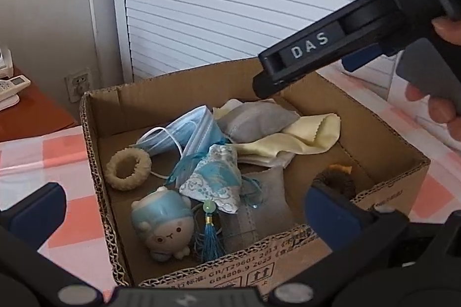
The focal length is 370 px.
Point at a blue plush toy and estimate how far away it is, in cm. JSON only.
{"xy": [162, 227], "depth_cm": 24.9}
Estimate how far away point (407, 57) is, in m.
0.185
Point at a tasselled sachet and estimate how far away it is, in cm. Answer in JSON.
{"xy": [212, 185], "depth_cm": 27.6}
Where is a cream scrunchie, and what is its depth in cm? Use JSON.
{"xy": [130, 170], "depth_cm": 34.8}
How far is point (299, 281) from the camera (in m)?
0.064
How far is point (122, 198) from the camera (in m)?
0.327
